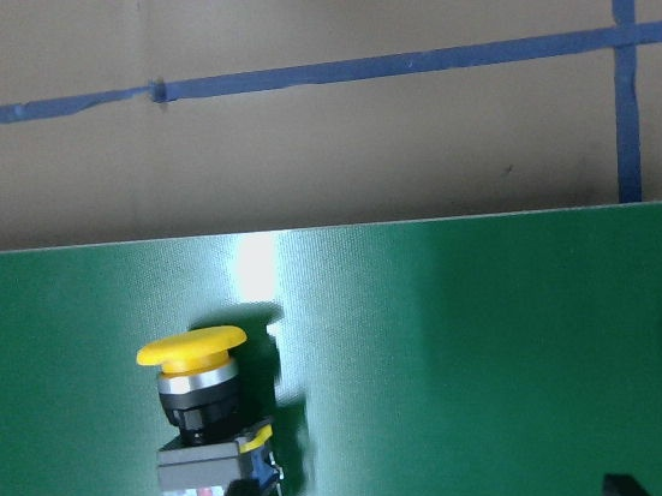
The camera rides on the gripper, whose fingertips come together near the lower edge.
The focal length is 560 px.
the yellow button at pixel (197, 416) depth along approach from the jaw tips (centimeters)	5.2
